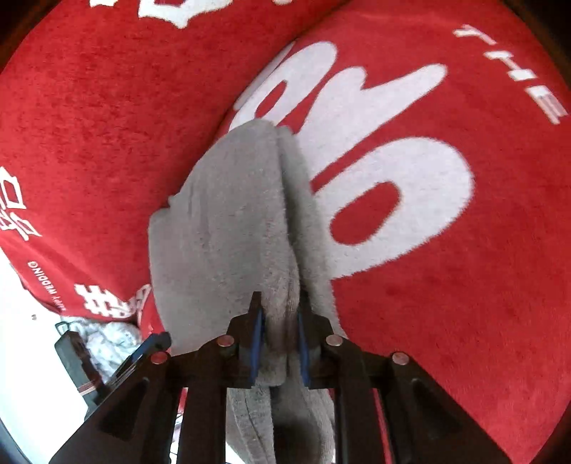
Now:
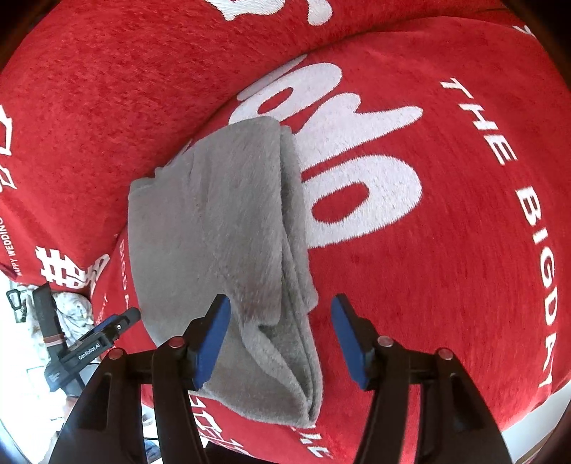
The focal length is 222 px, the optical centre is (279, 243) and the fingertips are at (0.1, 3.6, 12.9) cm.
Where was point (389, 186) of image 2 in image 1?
[427, 181]
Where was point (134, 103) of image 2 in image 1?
[120, 140]
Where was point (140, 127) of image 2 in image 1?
[135, 162]
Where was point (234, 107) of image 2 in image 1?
[231, 119]
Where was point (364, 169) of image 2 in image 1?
[389, 162]
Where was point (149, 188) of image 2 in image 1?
[163, 220]
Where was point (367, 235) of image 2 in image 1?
[404, 256]
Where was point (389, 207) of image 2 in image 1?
[430, 211]
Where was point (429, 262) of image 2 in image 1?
[491, 288]
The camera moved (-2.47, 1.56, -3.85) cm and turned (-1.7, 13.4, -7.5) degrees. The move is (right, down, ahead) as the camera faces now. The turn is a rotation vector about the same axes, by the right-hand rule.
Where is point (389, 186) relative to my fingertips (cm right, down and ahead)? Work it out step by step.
Match in image 1: (427, 181)
Lens distortion: too large to triangulate
Estimated depth ≈ 13.7 cm
Right of the camera ≈ 7.7 cm
Down from the camera ≈ -3.9 cm
From the fingertips = (right, down, depth) - fingertips = (7.7, -3.9, 13.7) - (0.1, 3.6, 12.9) = (7.6, -7.5, 0.8) cm
If I closed now, would that point be between the fingertips? no
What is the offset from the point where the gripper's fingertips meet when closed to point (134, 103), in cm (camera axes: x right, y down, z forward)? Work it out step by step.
Match in image 1: (120, 140)
Lens distortion: large, but it has little effect on this depth
Without the rotation = (120, 140) rotated by (1.7, -13.4, 7.5) degrees = (41, 78)
Parallax in x = 41 - 134 = -93 px
Pixels from centre = 41 - 279 = -238 px
Depth = (focal length · move right - pixels from centre · move ahead) / parallax = (222 · (-2.47) - (-238) · (-3.85)) / (-93) = (-548.34 - 916.3) / (-93) = -1464.64 / (-93) = 15.7 cm
Right of the camera ≈ -15.1 cm
Down from the camera ≈ -14.5 cm
From the fingertips = (right, down, depth) - fingertips = (-15.1, -14.5, 15.7) - (0.1, 3.6, 12.9) = (-15.2, -18.1, 2.8) cm
If I closed now, would that point be between the fingertips? no
